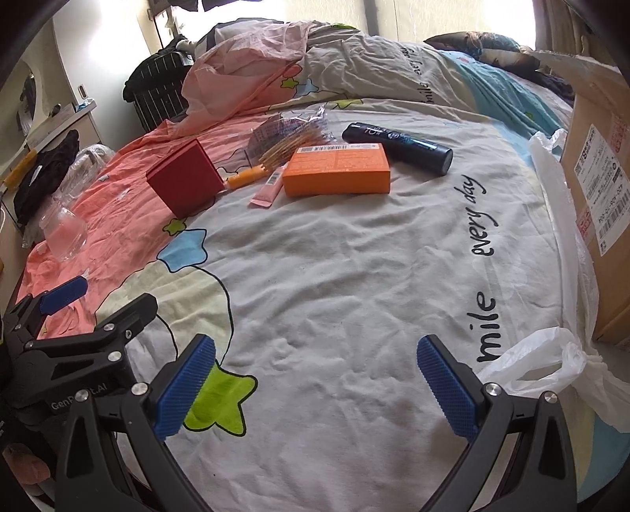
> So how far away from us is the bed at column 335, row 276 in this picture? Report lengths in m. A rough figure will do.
0.17 meters from the camera.
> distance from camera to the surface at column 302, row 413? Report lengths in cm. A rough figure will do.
Looks like 12 centimeters.
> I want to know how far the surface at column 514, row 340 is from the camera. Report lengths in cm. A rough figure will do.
Roughly 12 centimeters.
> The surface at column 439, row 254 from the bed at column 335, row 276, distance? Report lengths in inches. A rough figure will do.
Somewhere around 3 inches.
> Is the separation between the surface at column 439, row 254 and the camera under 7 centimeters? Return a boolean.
False
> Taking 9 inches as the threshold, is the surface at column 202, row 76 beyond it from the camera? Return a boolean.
True
